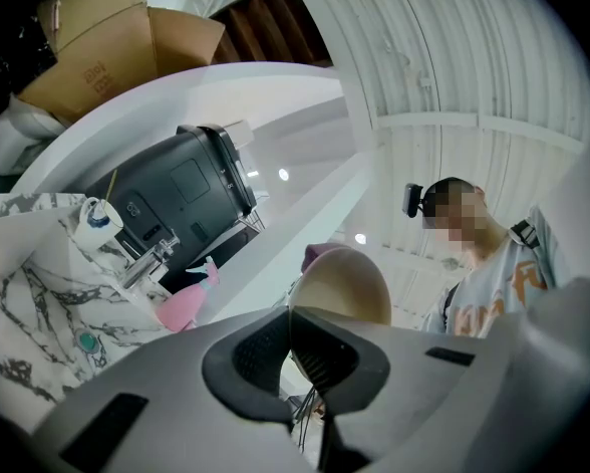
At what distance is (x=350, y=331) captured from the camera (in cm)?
6.9

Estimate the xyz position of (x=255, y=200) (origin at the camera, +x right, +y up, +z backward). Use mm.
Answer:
(-212, 194, -784)

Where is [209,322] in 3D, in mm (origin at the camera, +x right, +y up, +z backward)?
(-303, -310, -454)

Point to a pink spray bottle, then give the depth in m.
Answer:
[185,308], 0.309 m

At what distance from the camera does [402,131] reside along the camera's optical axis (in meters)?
1.253

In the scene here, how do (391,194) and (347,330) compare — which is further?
(391,194)

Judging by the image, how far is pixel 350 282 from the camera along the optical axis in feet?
0.454

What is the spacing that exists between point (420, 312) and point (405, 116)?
394.2 cm

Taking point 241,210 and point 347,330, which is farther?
point 241,210

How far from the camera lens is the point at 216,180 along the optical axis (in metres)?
0.618

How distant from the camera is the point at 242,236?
1034 millimetres

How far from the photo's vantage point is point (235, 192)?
2.363ft

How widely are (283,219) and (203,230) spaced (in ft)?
1.420

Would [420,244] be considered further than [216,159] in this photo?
Yes

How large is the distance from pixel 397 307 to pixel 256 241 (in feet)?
13.752

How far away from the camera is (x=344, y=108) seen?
224.4 cm

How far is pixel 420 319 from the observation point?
290.3cm

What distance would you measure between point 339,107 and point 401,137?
5.426ft
